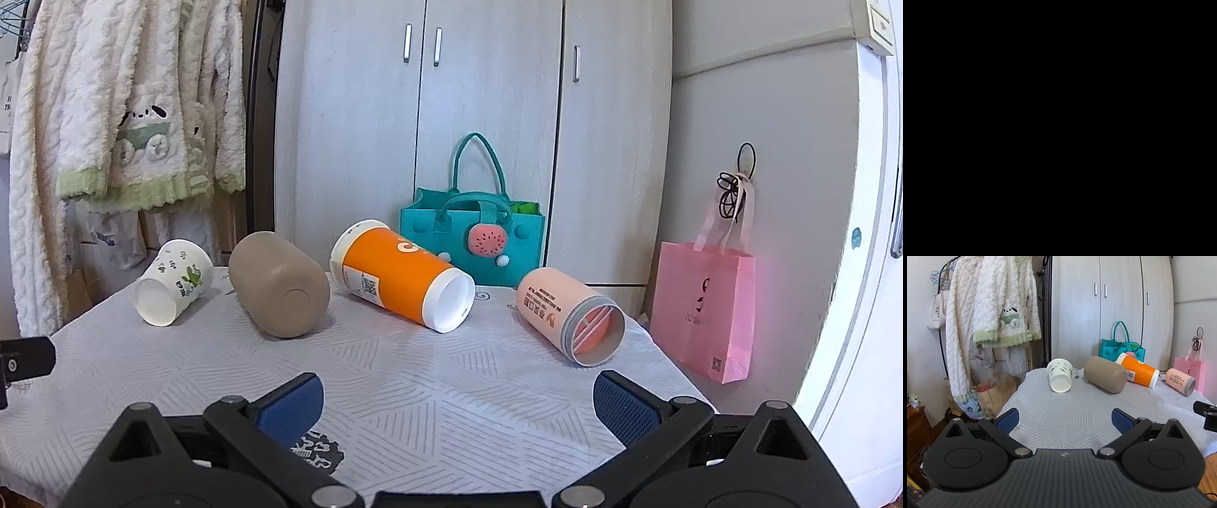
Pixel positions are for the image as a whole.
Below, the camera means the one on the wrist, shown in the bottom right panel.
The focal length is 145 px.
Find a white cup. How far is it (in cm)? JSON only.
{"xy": [1059, 377], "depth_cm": 34.5}
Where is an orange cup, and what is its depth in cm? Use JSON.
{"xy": [1137, 372], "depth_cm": 39.1}
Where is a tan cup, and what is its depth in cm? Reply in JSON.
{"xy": [1104, 377], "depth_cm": 34.7}
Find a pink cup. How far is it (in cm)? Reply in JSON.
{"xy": [1180, 382], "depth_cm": 34.1}
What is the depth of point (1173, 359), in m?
1.008
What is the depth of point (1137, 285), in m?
0.839
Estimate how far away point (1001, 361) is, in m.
1.193
